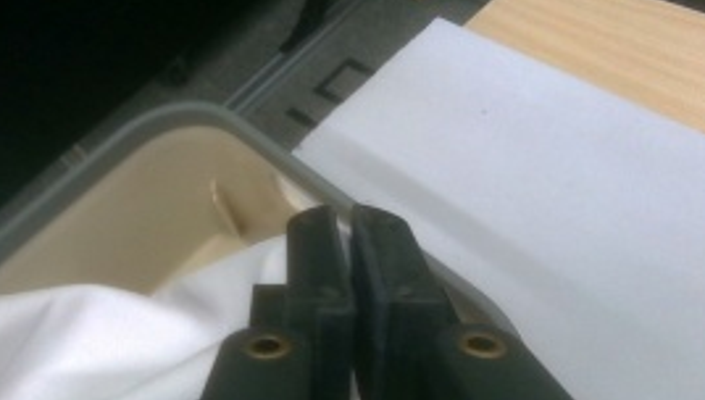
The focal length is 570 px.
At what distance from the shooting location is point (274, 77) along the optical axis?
1.324m

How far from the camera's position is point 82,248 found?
0.798 ft

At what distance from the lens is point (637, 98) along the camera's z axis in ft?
1.099

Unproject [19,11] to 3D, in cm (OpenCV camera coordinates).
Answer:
(-58.3, -33.1, 94.8)

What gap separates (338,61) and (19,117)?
68.9 centimetres

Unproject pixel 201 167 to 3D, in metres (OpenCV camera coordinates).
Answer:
(-0.072, -0.016, 0.265)

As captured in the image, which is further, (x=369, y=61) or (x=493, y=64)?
(x=369, y=61)

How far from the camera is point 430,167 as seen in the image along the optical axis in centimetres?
30.6

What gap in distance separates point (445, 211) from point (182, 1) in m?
1.113

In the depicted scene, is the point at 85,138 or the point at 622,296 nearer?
the point at 622,296

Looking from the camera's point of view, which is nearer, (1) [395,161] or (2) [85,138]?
(1) [395,161]

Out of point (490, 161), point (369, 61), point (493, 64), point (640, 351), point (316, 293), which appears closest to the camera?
point (316, 293)

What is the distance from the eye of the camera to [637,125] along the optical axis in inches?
11.81

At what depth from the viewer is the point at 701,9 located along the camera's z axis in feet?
4.034

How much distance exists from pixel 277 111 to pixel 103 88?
37.7 centimetres

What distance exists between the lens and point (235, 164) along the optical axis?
252 mm

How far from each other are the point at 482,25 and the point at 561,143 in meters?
0.125

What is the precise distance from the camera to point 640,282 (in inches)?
10.04

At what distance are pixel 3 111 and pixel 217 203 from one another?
37.76 inches

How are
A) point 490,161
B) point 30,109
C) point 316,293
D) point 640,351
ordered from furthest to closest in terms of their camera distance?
point 30,109
point 490,161
point 640,351
point 316,293

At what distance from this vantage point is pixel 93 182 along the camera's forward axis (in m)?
0.235

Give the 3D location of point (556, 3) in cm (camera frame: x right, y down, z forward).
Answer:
(13.0, -12.7, 38.8)

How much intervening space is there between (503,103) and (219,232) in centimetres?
16.9
